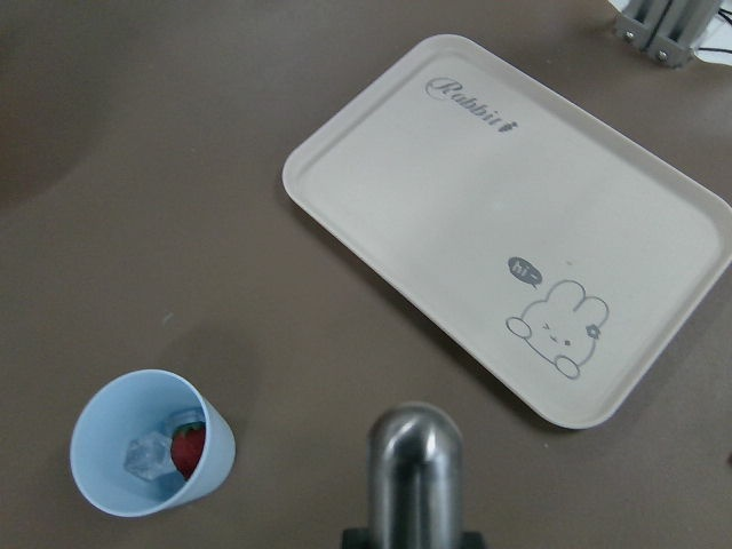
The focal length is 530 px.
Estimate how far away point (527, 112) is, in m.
0.456
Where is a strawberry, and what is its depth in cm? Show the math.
Position in the image: (189, 437)
Endpoints: (182, 474), (191, 423)
Apparent size = sqrt((191 - 182)**2 + (474 - 423)**2) = 52 px
True size ~ 3.0 cm
Distance from the camera = focal length * true size / apparent size = 530 * 3.0 / 52 = 30.6 cm
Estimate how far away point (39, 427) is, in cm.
37.6
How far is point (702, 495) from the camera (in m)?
0.332
